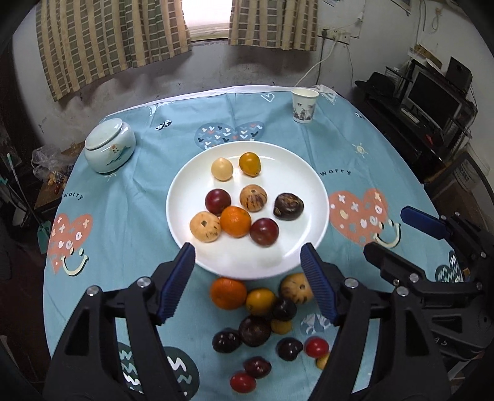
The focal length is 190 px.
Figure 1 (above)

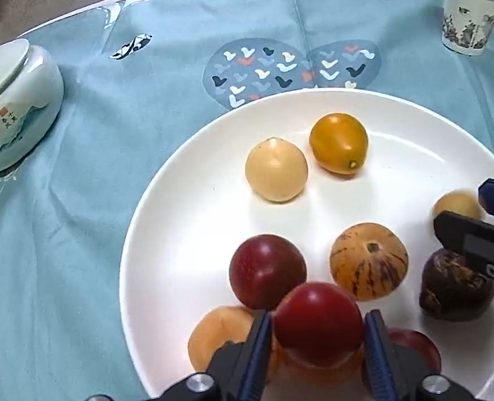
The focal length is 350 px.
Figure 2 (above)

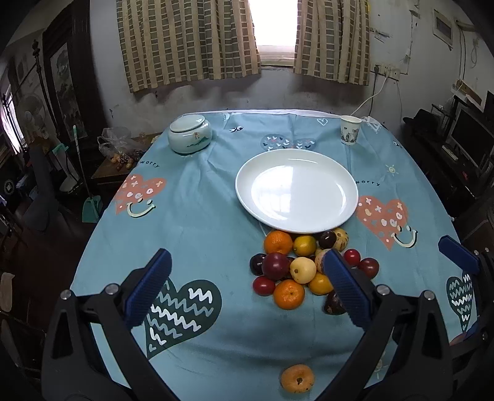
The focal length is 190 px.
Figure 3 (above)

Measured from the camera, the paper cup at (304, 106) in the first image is 0.42 m away.
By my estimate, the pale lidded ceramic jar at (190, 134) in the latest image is 0.48 m from the camera.
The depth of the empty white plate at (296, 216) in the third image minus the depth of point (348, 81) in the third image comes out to -0.46 m.
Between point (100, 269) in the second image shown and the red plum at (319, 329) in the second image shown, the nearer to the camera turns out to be the red plum at (319, 329) in the second image shown.
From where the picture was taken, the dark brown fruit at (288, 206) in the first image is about 0.28 m away.
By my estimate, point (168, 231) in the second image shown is 0.20 m from the camera.
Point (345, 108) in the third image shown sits 1.04 m from the camera.
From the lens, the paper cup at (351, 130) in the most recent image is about 0.49 m away.
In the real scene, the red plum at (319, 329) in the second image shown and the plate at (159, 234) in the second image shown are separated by 0.12 m, point to point.
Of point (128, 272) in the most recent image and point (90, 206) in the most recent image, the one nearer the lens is point (128, 272) in the most recent image.
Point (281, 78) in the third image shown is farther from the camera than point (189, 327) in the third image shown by 0.76 m.
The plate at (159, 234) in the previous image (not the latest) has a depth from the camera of 0.20 m.
